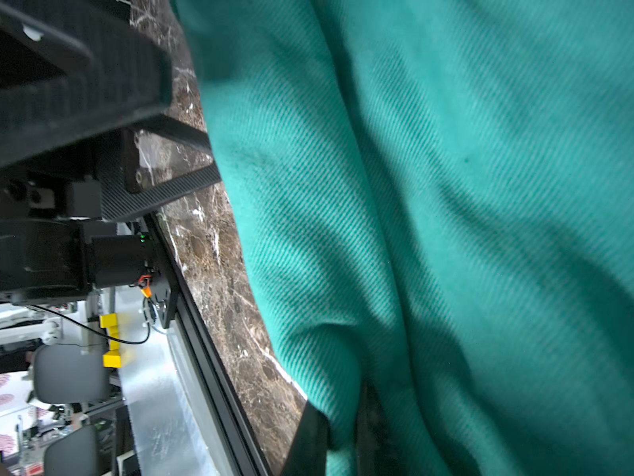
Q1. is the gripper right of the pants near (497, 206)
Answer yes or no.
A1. no

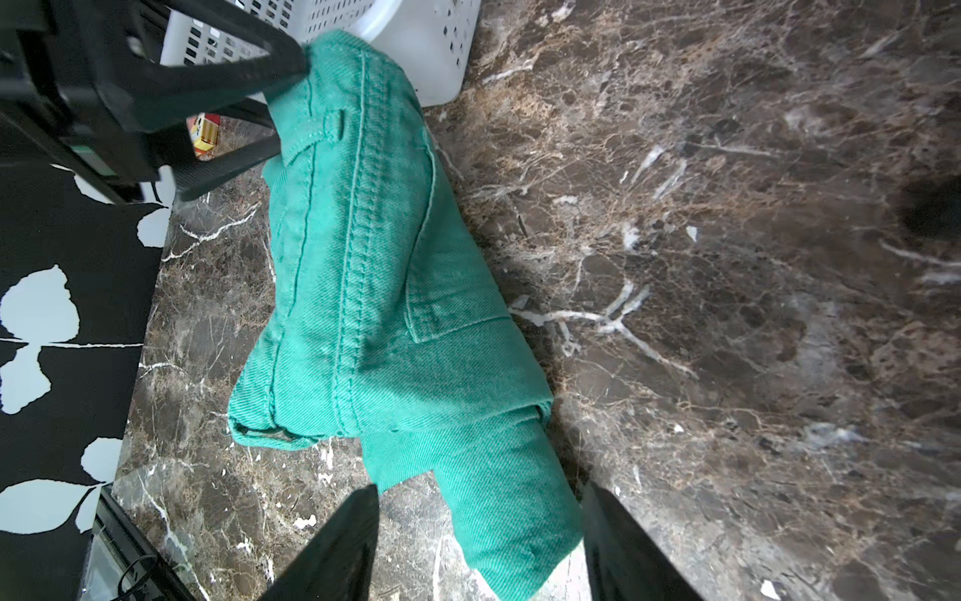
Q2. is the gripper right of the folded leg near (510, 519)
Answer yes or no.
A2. no

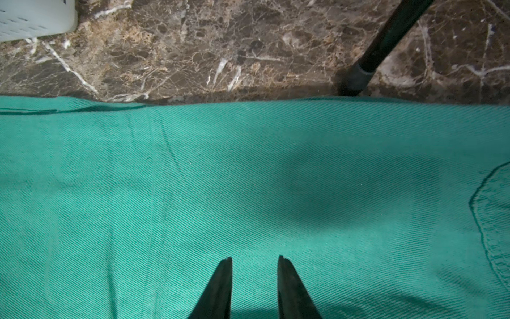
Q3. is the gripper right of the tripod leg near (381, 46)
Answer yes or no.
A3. no

